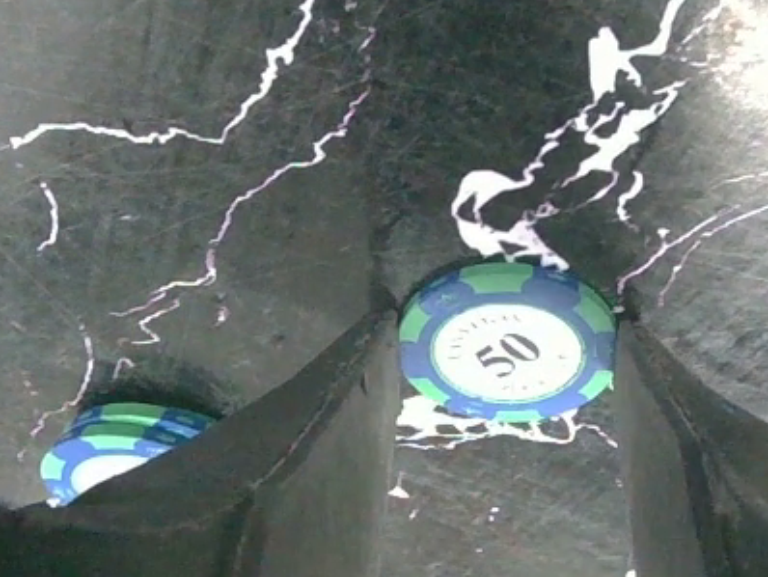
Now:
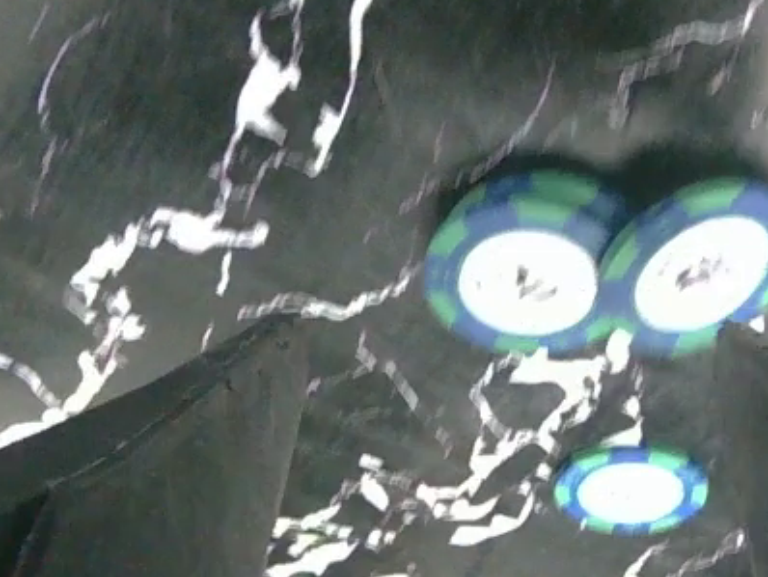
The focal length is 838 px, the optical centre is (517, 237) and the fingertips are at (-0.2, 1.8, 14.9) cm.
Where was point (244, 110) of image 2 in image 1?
out of view
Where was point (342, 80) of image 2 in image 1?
out of view
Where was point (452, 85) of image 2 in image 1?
[8, 344]
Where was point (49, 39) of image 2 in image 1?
out of view
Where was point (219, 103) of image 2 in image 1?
out of view
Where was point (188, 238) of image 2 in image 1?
out of view
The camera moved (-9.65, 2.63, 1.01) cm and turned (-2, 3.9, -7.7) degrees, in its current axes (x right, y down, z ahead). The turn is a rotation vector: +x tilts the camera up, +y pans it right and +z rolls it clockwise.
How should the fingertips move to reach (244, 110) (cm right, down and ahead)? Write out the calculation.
Match in image 1: out of view, so can't triangulate
Depth ≈ 14.5 cm
Right of the camera = (x - centre x) * depth / focal length = (244 - 517) * 14.5 / 838 = -4.7 cm
Down from the camera = (y - centre y) * depth / focal length = (110 - 237) * 14.5 / 838 = -2.2 cm
From the fingertips = (right, down, depth) - fingertips = (-4.7, -2.2, 14.5) - (-0.2, 1.8, 14.9) = (-4.5, -4.0, -0.4) cm
Would the fingertips close on that exact spot? no
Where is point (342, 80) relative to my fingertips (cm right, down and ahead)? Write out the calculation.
Match in image 1: out of view, so can't triangulate
Depth ≈ 14.0 cm
Right of the camera = (x - centre x) * depth / focal length = (342 - 517) * 14.0 / 838 = -2.9 cm
Down from the camera = (y - centre y) * depth / focal length = (80 - 237) * 14.0 / 838 = -2.6 cm
From the fingertips = (right, down, depth) - fingertips = (-2.9, -2.6, 14.0) - (-0.2, 1.8, 14.9) = (-2.7, -4.4, -0.9) cm
Would the fingertips close on that exact spot? no
